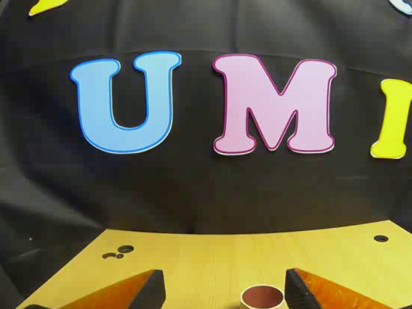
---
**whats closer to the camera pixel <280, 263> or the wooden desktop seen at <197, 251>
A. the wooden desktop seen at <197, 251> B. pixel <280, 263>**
B

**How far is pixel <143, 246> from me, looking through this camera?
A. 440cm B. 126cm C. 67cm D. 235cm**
C

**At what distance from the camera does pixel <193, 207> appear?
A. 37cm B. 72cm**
B

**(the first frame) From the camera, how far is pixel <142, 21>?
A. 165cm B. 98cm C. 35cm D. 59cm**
D

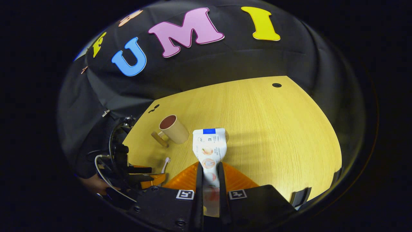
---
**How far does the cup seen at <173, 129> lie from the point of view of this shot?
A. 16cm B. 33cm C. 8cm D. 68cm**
B

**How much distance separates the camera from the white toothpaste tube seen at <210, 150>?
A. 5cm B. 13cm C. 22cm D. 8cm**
B

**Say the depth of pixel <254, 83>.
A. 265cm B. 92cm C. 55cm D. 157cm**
C

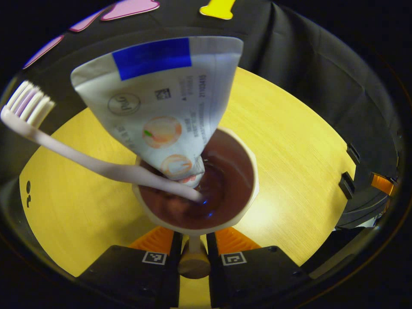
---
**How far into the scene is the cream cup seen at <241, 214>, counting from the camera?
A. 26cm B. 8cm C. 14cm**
B

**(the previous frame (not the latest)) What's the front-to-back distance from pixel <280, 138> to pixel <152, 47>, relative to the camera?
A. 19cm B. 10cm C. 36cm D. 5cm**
A

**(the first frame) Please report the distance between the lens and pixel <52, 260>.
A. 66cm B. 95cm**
A

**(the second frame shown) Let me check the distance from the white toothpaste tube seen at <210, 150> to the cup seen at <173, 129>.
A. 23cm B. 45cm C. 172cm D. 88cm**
A

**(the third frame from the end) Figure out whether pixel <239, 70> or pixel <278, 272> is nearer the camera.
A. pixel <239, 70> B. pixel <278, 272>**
B

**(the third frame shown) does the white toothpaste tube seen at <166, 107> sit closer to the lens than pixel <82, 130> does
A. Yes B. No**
A

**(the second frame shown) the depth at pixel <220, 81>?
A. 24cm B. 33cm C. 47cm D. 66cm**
D

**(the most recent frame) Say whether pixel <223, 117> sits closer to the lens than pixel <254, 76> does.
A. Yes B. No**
A

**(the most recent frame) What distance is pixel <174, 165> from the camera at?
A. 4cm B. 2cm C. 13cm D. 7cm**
D

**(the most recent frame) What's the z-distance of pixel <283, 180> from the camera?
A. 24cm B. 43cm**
A

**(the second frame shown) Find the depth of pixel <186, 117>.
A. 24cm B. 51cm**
B

